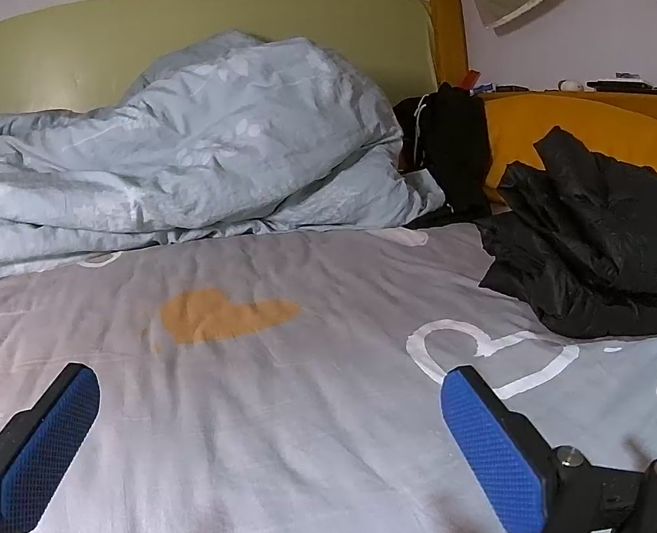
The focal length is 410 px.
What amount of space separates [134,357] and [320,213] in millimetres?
392

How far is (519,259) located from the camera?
1.056 ft

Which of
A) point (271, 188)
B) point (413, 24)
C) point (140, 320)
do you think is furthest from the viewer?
point (413, 24)

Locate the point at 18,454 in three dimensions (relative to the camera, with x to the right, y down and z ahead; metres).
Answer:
(-0.062, 0.041, 0.059)

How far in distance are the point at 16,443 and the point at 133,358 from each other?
26.1cm

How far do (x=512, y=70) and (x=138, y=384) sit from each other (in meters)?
1.13

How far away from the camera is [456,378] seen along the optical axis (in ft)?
0.36

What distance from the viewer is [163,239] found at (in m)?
0.57

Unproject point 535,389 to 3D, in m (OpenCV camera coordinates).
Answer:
(0.142, 0.083, 0.241)

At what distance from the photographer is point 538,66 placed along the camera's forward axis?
2.822 ft

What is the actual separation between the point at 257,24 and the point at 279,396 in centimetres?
94.3

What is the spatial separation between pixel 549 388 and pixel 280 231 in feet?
1.54

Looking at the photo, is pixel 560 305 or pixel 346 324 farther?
pixel 346 324

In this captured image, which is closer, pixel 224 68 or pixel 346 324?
pixel 346 324

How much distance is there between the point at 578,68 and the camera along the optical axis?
2.452 feet

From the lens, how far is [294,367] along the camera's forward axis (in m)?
0.29

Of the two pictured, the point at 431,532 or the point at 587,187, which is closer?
the point at 431,532

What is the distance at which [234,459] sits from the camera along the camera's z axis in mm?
204

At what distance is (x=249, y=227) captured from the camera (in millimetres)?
621

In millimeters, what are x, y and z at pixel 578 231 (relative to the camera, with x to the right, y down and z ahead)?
(203, -25, 281)

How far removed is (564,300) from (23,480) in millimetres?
308

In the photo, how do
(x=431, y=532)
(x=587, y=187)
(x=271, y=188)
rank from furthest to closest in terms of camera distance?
(x=271, y=188) > (x=587, y=187) > (x=431, y=532)

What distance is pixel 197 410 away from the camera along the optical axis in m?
0.24
